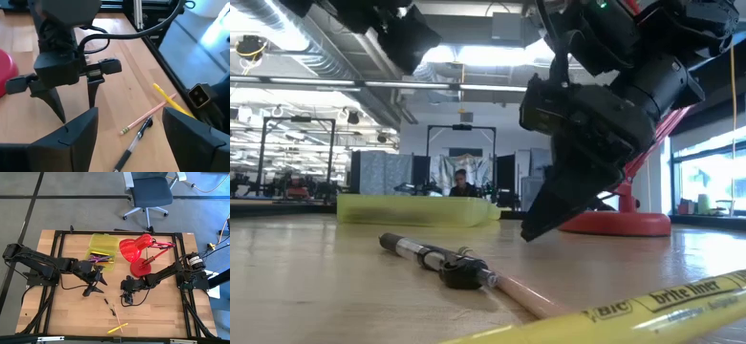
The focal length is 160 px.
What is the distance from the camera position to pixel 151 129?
0.328 meters

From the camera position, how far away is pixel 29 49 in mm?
387

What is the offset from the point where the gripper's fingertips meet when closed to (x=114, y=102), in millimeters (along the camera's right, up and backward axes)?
(-9, -16, -239)

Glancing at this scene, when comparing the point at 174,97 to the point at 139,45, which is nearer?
the point at 174,97

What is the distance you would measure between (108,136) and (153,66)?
25.2 centimetres

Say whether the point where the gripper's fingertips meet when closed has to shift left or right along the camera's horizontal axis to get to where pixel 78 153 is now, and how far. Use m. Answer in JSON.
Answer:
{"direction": "left", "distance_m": 0.024}

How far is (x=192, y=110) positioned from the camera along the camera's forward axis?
365 millimetres

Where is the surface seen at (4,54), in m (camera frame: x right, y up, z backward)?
(-0.233, 0.067, -0.321)

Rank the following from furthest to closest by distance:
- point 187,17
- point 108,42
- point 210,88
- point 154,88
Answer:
point 187,17 > point 108,42 > point 154,88 > point 210,88

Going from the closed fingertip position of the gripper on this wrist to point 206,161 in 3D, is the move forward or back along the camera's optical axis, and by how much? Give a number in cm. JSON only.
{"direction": "back", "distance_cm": 5.2}

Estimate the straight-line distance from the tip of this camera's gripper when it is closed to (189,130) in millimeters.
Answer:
46

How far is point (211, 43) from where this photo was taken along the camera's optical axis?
225.9cm

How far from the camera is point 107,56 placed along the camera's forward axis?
0.435 metres

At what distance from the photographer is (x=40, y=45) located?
0.689 feet

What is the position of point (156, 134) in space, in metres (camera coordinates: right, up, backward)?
(0.086, -0.100, -0.323)

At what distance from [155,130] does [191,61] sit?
1.767 metres

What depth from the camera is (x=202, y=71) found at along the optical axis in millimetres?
1770

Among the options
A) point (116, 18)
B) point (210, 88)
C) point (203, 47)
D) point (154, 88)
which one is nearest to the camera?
point (210, 88)

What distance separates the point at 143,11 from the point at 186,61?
143.0 cm

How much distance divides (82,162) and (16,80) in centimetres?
21.7

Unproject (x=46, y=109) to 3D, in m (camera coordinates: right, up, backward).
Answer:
(-0.135, -0.047, -0.301)

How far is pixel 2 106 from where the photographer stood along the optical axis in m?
0.284

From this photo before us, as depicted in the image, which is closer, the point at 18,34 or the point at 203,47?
the point at 18,34

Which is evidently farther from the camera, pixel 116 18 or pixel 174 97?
pixel 116 18

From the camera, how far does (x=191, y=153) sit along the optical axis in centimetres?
6.6

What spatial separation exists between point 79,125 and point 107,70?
190 millimetres

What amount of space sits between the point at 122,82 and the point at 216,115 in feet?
0.725
